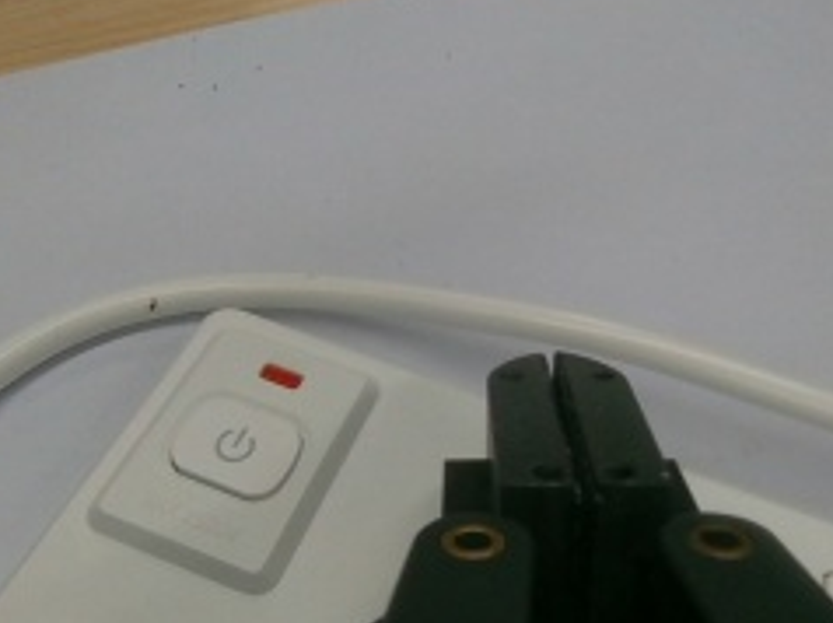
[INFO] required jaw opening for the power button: 1.8cm
